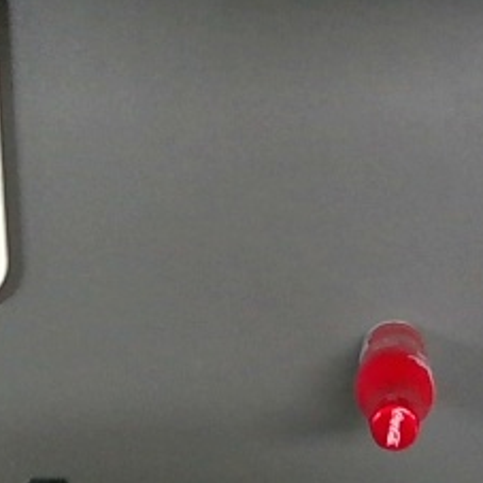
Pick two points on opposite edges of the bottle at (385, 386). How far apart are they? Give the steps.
Real span ≈ 5.1 cm
Edge pixels: (354, 386), (435, 386)
Apparent span = 435 - 354 = 81 px
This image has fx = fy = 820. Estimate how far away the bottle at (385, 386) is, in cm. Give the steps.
Depth = focal length * real span / apparent span = 820 * 5.1 / 81 = 51.6 cm
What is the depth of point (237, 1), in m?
0.629
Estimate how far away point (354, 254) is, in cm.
63.7
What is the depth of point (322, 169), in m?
0.634
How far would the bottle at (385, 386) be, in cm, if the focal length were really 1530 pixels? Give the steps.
Depth = focal length * real span / apparent span = 1530 * 5.1 / 81 = 96.3 cm
